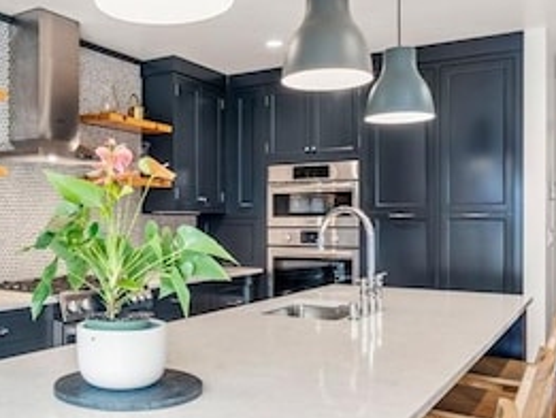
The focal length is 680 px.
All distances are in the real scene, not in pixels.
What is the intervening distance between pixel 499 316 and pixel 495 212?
184cm

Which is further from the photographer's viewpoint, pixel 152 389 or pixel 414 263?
pixel 414 263

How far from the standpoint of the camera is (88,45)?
4.39 m

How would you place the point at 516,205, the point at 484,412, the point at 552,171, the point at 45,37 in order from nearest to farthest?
the point at 484,412 → the point at 45,37 → the point at 516,205 → the point at 552,171

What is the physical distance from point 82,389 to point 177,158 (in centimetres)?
365

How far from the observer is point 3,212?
12.4ft

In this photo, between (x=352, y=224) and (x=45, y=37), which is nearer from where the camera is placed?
(x=45, y=37)

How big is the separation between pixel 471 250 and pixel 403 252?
457 millimetres

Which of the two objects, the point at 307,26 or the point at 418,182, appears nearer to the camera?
the point at 307,26

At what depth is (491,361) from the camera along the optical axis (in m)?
3.27

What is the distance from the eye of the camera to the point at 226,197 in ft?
18.1

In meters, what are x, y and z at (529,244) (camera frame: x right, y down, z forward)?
(1.52, 0.22, 4.50)

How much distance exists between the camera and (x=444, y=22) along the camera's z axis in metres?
4.29

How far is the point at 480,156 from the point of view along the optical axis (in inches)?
184

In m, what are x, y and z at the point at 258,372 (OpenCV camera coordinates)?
(-0.06, 0.42, 1.75)

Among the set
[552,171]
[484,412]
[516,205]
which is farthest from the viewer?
[552,171]

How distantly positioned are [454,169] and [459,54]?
0.75m

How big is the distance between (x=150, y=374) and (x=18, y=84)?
2.79m

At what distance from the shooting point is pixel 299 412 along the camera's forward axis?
4.58ft

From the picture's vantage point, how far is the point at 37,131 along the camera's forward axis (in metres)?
3.61

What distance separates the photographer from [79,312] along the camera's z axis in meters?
1.71

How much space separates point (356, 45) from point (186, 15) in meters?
0.85

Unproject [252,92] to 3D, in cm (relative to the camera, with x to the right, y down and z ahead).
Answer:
(-23, -93, 550)
